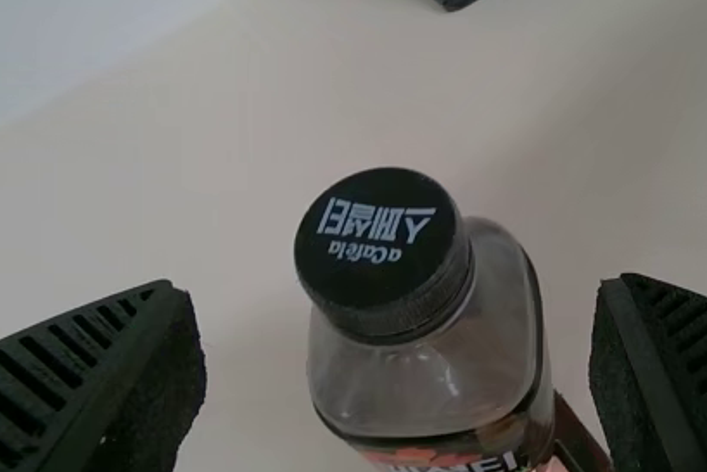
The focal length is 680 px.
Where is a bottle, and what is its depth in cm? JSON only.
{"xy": [427, 348], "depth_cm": 16.5}
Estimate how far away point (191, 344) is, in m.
0.12
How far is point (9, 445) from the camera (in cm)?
7.9
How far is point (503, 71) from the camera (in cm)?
40.1
